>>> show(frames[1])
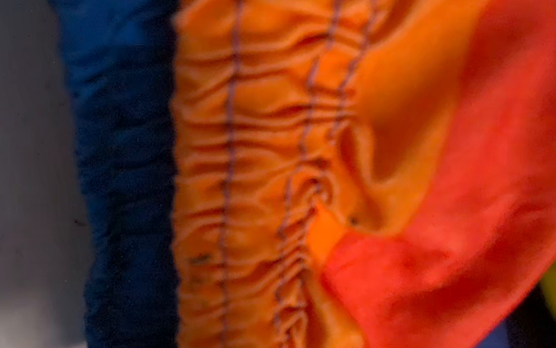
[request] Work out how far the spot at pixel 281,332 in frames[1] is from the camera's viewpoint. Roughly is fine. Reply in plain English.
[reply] The spot at pixel 281,332 in frames[1] appears at a camera distance of 8 cm.
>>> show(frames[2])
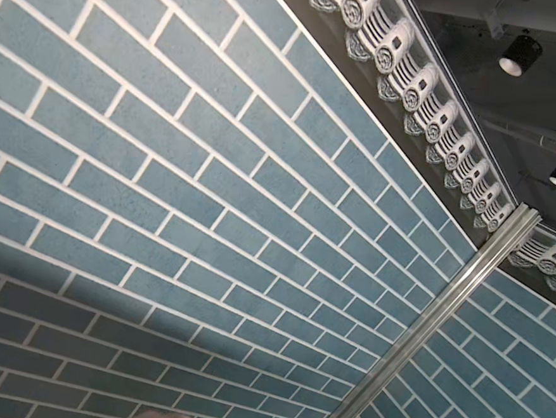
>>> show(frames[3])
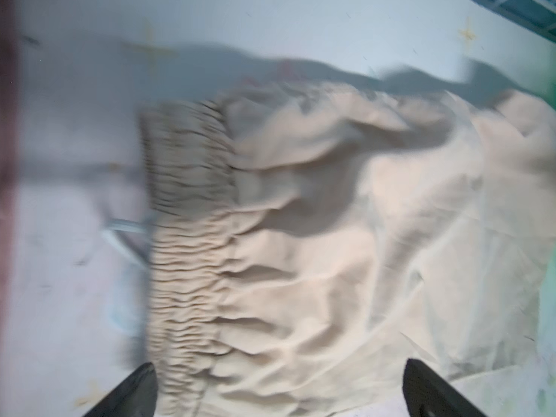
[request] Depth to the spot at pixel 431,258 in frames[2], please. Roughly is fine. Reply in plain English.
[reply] The distance between the lens and the spot at pixel 431,258 in frames[2] is 93 cm.
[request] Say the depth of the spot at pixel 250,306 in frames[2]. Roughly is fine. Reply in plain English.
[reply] Measured from the camera, the spot at pixel 250,306 in frames[2] is 69 cm away.
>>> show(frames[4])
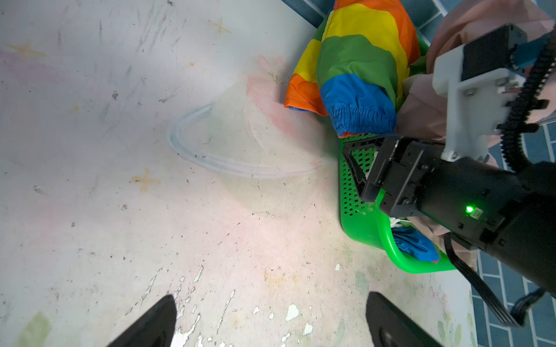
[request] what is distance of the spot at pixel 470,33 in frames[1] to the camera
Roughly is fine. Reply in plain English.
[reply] The camera's distance to the spot at pixel 470,33 in frames[1] comes out to 8 cm.
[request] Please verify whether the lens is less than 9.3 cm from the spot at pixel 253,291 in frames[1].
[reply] yes
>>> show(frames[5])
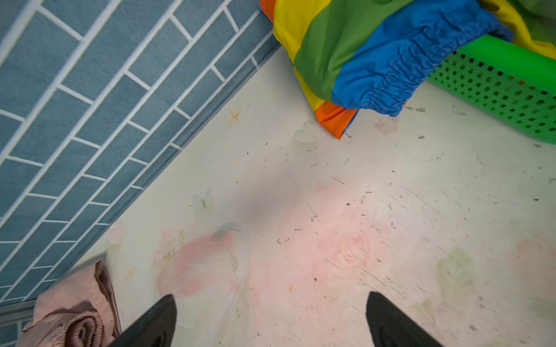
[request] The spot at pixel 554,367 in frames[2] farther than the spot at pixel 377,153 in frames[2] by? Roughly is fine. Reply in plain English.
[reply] The depth gap between the spot at pixel 377,153 in frames[2] and the farther spot at pixel 554,367 in frames[2] is 14 cm.
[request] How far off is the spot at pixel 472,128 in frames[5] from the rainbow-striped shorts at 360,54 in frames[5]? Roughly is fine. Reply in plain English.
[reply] Between the rainbow-striped shorts at 360,54 in frames[5] and the spot at pixel 472,128 in frames[5], the distance is 15 cm.
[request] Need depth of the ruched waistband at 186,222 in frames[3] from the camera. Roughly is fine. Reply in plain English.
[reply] The camera sees the ruched waistband at 186,222 in frames[3] at a depth of 15 cm.
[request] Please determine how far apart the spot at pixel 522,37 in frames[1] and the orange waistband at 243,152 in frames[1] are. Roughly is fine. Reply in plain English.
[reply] As the crow flies, the spot at pixel 522,37 in frames[1] to the orange waistband at 243,152 in frames[1] is 5 cm.
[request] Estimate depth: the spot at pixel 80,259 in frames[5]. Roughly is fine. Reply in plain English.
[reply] The distance from the camera to the spot at pixel 80,259 in frames[5] is 42 cm.
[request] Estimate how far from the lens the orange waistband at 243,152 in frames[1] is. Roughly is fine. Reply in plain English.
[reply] From where the picture was taken, the orange waistband at 243,152 in frames[1] is about 6 cm away.
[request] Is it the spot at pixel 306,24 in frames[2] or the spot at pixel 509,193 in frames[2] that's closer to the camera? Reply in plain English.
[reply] Between the spot at pixel 306,24 in frames[2] and the spot at pixel 509,193 in frames[2], the one more in the foreground is the spot at pixel 306,24 in frames[2].
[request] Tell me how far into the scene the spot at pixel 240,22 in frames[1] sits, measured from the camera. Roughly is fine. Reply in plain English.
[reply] The depth of the spot at pixel 240,22 in frames[1] is 6 cm.
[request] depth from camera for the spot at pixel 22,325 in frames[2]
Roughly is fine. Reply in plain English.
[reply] The camera is separated from the spot at pixel 22,325 in frames[2] by 47 cm.
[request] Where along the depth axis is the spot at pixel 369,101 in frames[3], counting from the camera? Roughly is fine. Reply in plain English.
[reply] The spot at pixel 369,101 in frames[3] lies at roughly 22 cm from the camera.
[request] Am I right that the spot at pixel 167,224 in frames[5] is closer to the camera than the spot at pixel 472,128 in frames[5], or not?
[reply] no
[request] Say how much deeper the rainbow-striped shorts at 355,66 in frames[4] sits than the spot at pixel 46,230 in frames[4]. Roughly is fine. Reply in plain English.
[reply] The additional distance from the camera to the rainbow-striped shorts at 355,66 in frames[4], beyond the spot at pixel 46,230 in frames[4], is 8 cm.
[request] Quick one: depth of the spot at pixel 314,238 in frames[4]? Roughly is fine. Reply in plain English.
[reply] The spot at pixel 314,238 in frames[4] appears at a camera distance of 30 cm.
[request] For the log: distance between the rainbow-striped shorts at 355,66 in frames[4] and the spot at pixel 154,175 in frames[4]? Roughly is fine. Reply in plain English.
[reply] The real-world distance between the rainbow-striped shorts at 355,66 in frames[4] and the spot at pixel 154,175 in frames[4] is approximately 26 cm.
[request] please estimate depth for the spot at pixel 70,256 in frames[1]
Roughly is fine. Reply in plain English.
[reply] Seen from the camera, the spot at pixel 70,256 in frames[1] lies at a depth of 8 cm.
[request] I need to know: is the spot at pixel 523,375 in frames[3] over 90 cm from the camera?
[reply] no
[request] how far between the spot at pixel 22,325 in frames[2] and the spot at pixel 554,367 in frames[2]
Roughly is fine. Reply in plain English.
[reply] The segment joining the spot at pixel 22,325 in frames[2] and the spot at pixel 554,367 in frames[2] has a length of 88 cm.
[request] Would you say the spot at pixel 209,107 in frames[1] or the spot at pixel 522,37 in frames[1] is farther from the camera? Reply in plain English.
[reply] In terms of distance to the camera, between the spot at pixel 209,107 in frames[1] and the spot at pixel 522,37 in frames[1] the larger belongs to the spot at pixel 522,37 in frames[1].
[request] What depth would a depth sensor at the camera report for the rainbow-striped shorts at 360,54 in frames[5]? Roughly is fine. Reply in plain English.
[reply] The depth of the rainbow-striped shorts at 360,54 in frames[5] is 17 cm.
